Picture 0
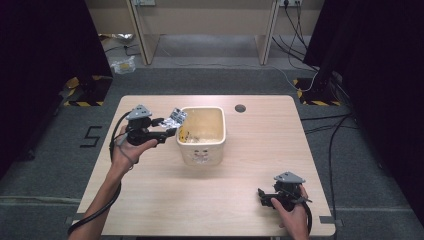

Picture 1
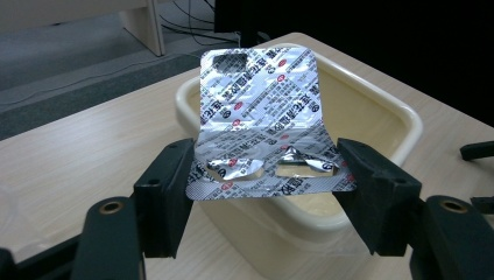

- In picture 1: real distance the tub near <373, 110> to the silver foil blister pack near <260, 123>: 0.175 meters
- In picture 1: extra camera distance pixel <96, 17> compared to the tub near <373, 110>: 1.807 meters
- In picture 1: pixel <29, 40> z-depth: 1.739 meters
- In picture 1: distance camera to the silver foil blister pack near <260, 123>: 0.100 meters
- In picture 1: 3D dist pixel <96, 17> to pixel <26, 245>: 2.324 meters
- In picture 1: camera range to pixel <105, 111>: 0.392 meters
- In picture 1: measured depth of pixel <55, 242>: 0.254 meters
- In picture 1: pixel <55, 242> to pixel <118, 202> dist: 0.265 meters
